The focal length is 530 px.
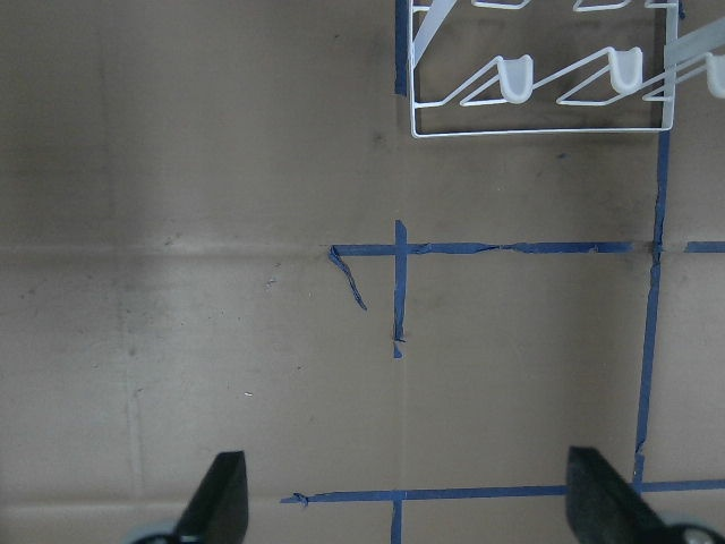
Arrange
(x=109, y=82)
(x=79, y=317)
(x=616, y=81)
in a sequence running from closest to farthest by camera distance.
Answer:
(x=616, y=81) < (x=109, y=82) < (x=79, y=317)

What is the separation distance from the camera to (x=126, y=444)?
19.29 inches

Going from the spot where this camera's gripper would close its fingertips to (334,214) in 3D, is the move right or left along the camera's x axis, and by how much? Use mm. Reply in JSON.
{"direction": "left", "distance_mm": 39}

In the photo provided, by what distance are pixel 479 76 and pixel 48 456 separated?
1.704 ft

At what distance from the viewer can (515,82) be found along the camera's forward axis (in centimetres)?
30.3

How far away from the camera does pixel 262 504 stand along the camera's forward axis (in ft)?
1.66

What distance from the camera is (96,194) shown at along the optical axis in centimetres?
45.5

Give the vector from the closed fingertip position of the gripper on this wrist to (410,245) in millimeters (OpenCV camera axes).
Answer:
(29, -82, 315)

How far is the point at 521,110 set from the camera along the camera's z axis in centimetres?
46.1

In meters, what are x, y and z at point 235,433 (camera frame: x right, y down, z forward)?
(-0.122, 0.151, 0.493)

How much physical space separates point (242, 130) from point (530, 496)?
43.9cm

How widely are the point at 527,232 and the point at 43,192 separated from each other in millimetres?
426

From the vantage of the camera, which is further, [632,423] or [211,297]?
[632,423]

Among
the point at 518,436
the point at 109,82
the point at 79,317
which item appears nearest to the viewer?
the point at 109,82

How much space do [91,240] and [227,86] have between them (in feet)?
0.59

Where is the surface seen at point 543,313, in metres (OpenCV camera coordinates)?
(0.166, 0.038, 0.490)

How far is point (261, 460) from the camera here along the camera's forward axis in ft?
1.64

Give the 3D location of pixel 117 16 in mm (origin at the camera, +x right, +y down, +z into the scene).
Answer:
(-205, -212, 434)

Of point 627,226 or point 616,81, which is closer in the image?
point 616,81

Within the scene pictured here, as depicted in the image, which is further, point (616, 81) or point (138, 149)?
point (138, 149)

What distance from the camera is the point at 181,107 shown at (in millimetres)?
448

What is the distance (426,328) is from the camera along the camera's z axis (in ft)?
1.60

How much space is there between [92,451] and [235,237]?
0.24 m

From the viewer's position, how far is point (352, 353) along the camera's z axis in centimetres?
48.7

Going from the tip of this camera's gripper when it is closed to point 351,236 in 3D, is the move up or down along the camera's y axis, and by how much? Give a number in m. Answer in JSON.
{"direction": "up", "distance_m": 0.090}

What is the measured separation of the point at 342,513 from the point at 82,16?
0.50 meters

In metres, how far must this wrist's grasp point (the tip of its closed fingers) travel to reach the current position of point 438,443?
0.36
